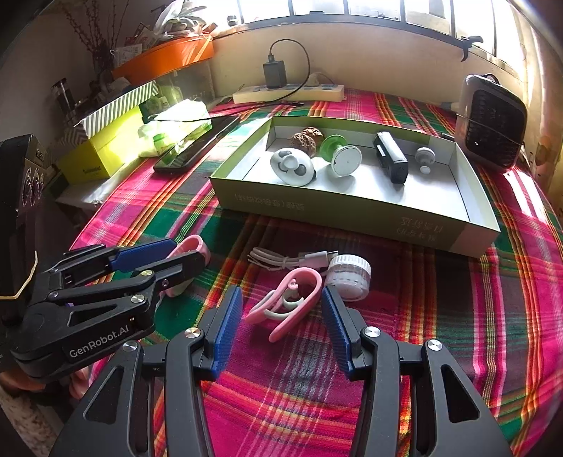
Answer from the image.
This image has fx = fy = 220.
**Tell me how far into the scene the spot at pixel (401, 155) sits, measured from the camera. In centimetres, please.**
18.2 centimeters.

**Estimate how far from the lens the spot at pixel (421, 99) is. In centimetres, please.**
40.4 centimeters.

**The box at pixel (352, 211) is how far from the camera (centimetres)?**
14.7 centimeters.

